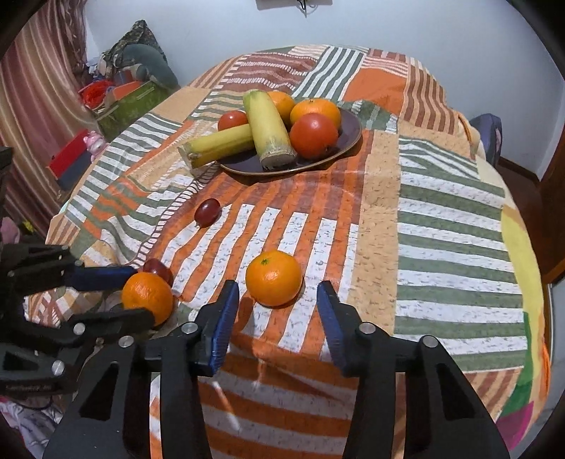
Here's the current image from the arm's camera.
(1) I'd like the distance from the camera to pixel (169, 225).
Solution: Around 191 mm.
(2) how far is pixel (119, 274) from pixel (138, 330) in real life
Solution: Around 45 mm.
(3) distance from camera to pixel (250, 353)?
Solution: Around 110 mm.
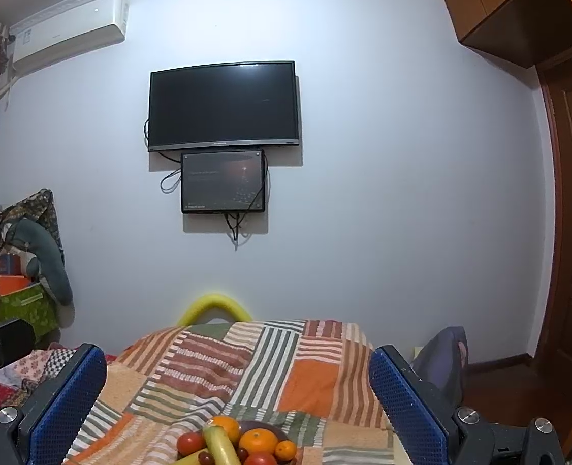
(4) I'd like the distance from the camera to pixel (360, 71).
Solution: Around 1468 mm.
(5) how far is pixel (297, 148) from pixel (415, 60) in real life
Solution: Around 899 mm.
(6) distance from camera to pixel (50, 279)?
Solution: Around 1326 mm.
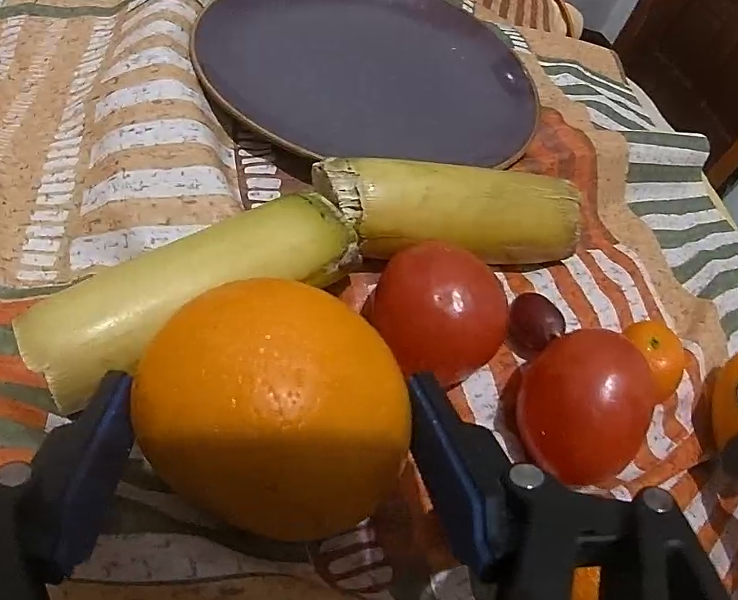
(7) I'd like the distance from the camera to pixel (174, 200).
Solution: Around 160 mm.
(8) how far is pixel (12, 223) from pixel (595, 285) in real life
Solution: Around 250 mm.
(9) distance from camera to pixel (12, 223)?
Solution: Around 151 mm.
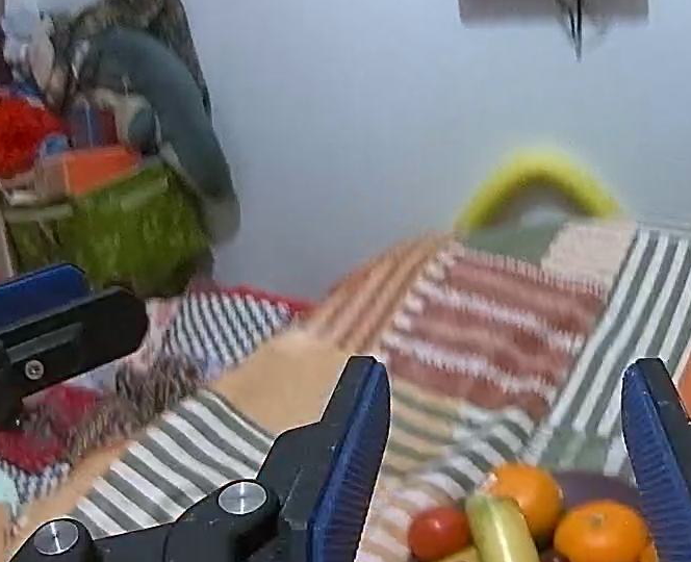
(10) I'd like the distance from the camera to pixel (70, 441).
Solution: Around 928 mm.
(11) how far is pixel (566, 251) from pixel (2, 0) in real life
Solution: Around 2033 mm.
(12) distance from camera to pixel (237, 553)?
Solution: Around 77 mm.
